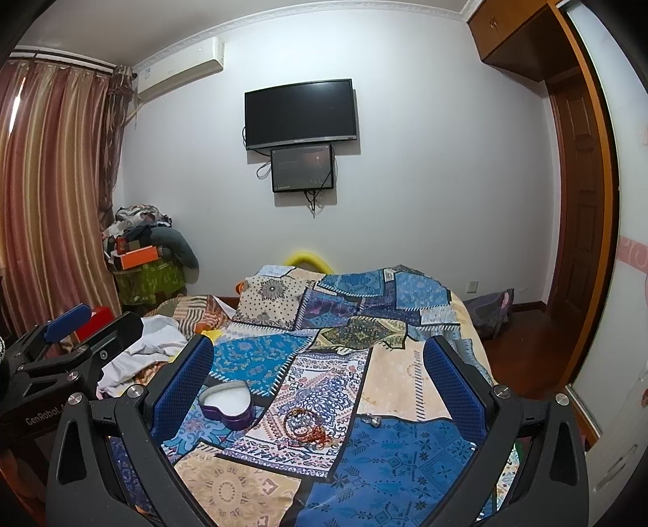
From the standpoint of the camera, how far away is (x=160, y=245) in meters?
1.549

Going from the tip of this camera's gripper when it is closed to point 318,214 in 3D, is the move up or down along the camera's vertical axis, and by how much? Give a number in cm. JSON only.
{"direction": "up", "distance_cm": 39.3}

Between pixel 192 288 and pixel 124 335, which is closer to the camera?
pixel 124 335

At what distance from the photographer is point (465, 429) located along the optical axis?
0.067m

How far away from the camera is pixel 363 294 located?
3.093 ft

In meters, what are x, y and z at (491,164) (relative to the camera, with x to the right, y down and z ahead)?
(1.252, -0.737, 1.354)

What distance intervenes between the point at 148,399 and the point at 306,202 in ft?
5.388

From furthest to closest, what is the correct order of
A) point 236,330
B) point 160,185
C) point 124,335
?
point 160,185 → point 236,330 → point 124,335

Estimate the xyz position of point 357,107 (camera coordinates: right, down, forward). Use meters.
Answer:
(0.278, -1.061, 1.399)

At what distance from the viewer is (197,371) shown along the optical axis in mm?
95

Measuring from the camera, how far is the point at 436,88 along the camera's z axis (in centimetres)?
126.4

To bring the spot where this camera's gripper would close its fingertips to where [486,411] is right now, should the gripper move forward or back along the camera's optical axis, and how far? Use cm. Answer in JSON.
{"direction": "back", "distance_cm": 7.0}

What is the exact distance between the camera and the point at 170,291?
1.674 metres

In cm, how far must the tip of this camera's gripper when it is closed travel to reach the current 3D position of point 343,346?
45.5

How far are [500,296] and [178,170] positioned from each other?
257.9cm

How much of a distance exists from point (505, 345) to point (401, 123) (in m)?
1.684

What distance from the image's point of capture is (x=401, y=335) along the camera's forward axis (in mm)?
577

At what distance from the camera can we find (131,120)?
1.584m

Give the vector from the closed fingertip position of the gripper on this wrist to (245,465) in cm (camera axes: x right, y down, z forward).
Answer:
(-8.8, 20.8, 10.2)

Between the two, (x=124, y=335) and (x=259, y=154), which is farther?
(x=259, y=154)

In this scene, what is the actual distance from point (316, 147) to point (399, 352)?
1344mm

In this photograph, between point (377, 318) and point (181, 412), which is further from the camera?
point (377, 318)

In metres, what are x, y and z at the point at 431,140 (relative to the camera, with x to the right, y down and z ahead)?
(0.776, -0.852, 1.388)

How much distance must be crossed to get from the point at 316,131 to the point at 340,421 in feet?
5.094

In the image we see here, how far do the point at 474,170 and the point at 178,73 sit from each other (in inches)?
92.96

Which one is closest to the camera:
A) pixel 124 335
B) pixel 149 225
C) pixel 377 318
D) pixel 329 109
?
pixel 124 335

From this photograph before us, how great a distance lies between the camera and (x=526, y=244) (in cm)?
146.0
